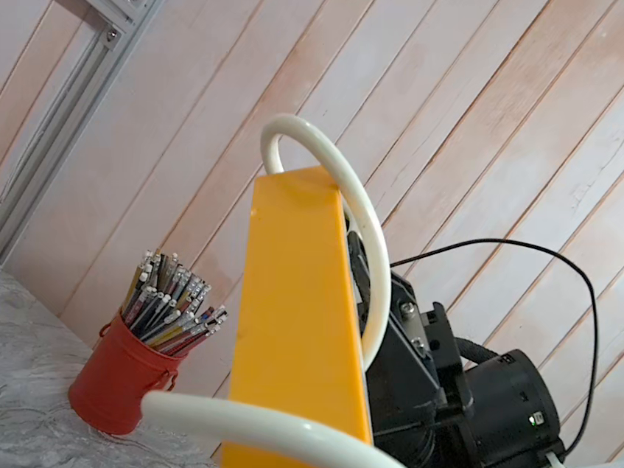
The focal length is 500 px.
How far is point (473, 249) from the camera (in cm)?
67.4
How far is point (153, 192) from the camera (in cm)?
72.6
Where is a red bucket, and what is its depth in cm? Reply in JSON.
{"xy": [124, 370], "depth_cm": 55.3}
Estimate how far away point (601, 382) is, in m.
0.651
